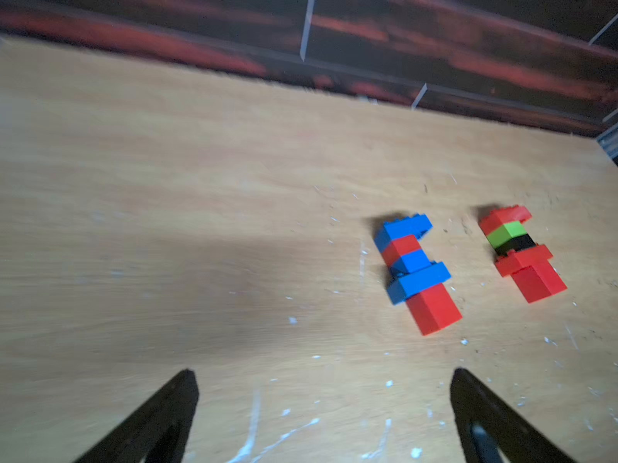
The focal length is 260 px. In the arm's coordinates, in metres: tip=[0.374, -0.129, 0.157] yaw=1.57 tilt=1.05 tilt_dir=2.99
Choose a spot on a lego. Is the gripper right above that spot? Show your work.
Lego: at (417, 277)
Where the gripper would land: (273, 396)
Offset right in the image ≈ 0.140 m
Offset up in the image ≈ 0.103 m
Image right, in the arm's axes = (cos(yaw), sin(yaw)) = (cos(1.57), sin(1.57)) = (0.001, 1.000)
Image up, in the arm's axes = (-sin(yaw), cos(yaw)) = (-1.000, 0.001)
Move = offset right * image right + offset up * image up = 0.140 * (0.001, 1.000) + 0.103 * (-1.000, 0.001) = (-0.103, 0.140) m
New position = tip + move = (0.374, -0.129) + (-0.103, 0.140) = (0.271, 0.011) m
Length of the move = sqrt((-0.103)^2 + 0.140^2) = 0.174 m
Lined up (within 0.02 m)? 0.174 >= 0.02, so no
